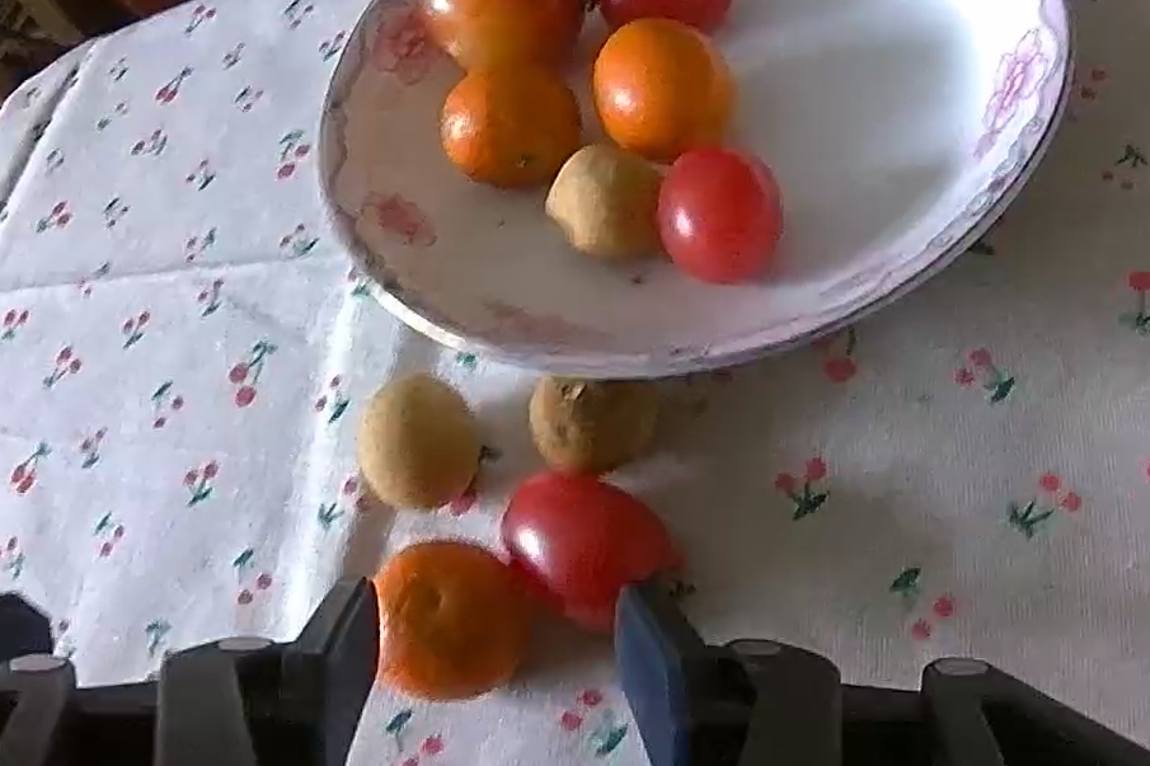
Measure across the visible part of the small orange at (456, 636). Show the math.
Actual span ≈ 2.9 cm
Edge pixels: (450, 542), (460, 698)
Apparent span = √((460 − 450)² + (698 − 542)²) = 156 px
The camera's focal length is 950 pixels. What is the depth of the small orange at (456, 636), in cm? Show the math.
Depth = focal length × actual span / apparent span = 950 × 2.9 / 156 = 17.7 cm
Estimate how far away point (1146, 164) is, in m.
0.169
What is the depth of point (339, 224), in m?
0.210
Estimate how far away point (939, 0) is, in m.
0.196
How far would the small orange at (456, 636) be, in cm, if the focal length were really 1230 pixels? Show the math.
Depth = focal length × actual span / apparent span = 1230 × 2.9 / 156 = 22.9 cm
